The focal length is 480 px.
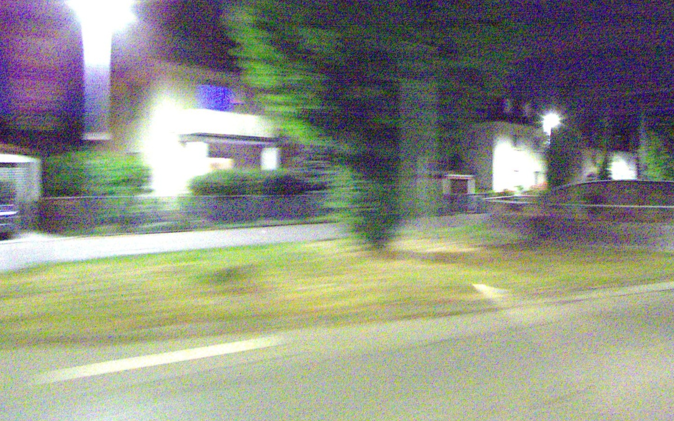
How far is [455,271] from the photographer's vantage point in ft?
21.7

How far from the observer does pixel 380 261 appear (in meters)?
7.76

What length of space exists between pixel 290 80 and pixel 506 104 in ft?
111

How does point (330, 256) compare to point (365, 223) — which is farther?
point (365, 223)

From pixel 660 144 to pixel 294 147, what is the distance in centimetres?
2748

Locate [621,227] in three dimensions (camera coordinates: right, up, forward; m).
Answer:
(6.13, -0.35, 10.03)

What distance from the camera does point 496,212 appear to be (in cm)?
1250

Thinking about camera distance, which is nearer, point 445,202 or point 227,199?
point 227,199

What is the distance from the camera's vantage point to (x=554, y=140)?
20400mm

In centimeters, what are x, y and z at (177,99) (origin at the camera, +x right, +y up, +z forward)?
(-625, 420, 1902)

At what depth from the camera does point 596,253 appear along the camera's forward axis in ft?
27.9

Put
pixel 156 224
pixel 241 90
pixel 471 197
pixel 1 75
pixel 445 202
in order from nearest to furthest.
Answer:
1. pixel 1 75
2. pixel 156 224
3. pixel 241 90
4. pixel 445 202
5. pixel 471 197

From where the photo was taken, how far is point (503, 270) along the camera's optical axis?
267 inches

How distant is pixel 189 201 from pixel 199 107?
359cm

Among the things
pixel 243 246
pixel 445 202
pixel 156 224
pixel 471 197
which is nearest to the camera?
pixel 243 246

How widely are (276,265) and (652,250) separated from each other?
7079mm

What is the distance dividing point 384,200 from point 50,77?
5.85 metres

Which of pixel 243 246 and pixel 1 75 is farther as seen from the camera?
pixel 243 246

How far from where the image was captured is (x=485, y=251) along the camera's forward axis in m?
8.81

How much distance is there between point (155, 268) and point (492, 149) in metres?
33.1

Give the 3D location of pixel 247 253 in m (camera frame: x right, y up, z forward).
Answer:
(-1.49, -0.69, 8.18)

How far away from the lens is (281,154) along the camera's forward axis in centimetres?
2234

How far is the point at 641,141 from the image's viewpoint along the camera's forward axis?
111 feet
